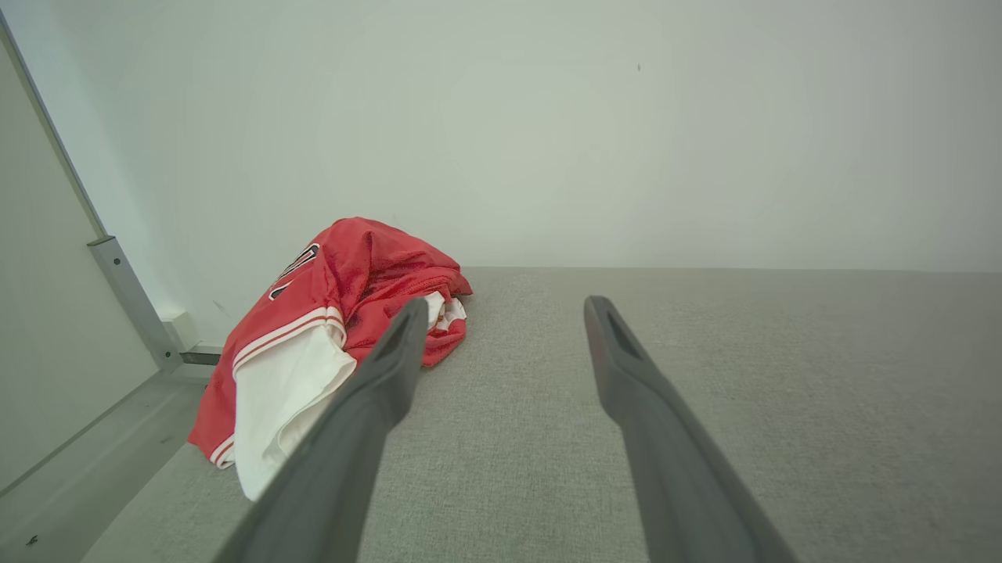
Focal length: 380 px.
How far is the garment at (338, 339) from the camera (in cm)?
30.6
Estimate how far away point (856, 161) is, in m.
0.559
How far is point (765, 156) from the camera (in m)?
0.574
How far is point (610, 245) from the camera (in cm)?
66.9
